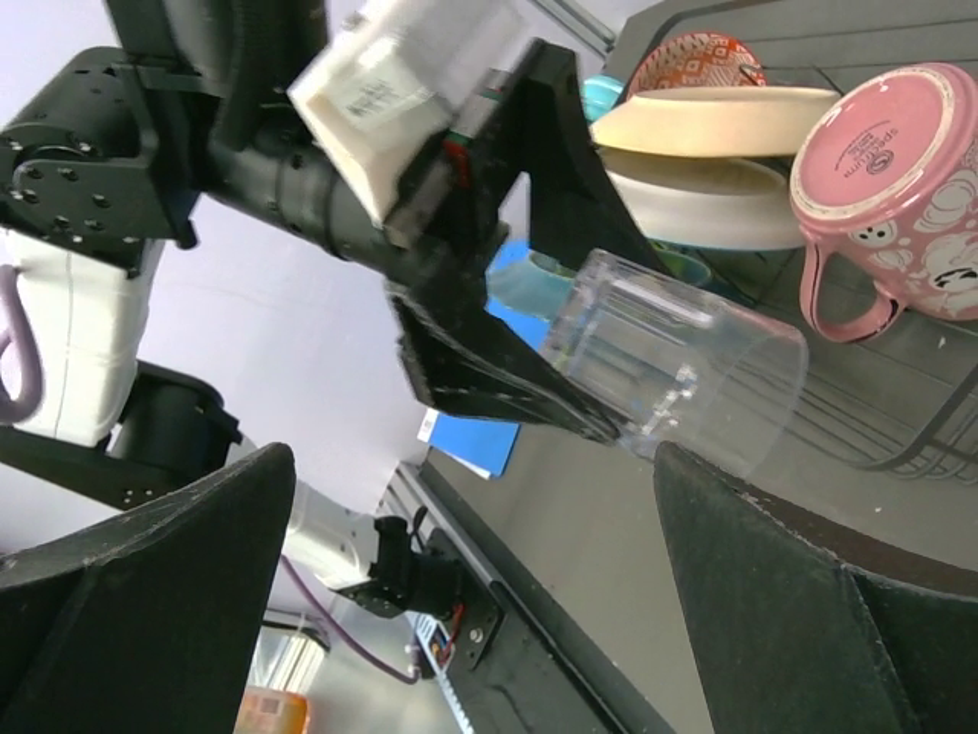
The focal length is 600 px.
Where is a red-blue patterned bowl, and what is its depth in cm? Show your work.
Position in the image: (696, 61)
Edges: (636, 69), (754, 56)
Apparent span = sqrt((754 - 636)^2 + (69 - 56)^2) = 119 px
Real span ≈ 9.5 cm
Distance = focal length * real span / apparent span = 600 * 9.5 / 119 = 47.9 cm
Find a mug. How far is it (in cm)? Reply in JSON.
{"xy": [893, 176], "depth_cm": 26.3}
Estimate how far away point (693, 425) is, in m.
0.23
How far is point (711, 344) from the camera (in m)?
0.22
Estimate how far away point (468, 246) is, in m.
0.23
